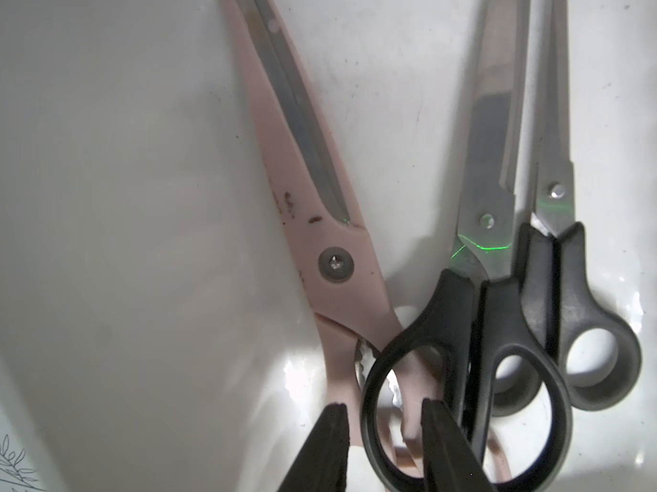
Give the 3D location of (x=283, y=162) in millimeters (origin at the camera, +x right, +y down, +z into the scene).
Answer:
(-13, -24, 100)

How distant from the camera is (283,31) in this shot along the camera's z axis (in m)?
0.094

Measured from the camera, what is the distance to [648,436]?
108 mm

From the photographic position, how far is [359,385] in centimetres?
11.4

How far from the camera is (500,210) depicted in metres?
0.094

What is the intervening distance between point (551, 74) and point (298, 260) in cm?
9.4

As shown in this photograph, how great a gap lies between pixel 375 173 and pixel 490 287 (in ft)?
0.164

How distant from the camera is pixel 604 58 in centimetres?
8.2

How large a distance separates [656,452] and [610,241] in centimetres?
8.4

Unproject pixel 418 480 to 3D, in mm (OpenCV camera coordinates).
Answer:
(33, 78, 113)

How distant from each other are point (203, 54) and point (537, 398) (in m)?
0.159

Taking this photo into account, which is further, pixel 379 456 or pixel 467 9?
pixel 379 456

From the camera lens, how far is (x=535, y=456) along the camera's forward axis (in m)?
0.120

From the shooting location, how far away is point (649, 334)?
0.099 metres

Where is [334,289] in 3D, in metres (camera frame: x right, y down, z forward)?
(0.003, 0.013, 0.106)

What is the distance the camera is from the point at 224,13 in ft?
0.319

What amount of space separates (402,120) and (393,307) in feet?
0.194

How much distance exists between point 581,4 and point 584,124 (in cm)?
3.2

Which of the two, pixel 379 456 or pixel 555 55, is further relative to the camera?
pixel 379 456

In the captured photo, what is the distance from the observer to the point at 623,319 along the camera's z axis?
3.90 inches
